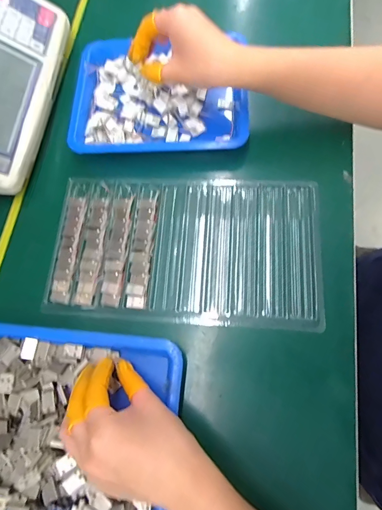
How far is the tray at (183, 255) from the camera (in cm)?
35.0
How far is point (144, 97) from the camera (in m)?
0.382
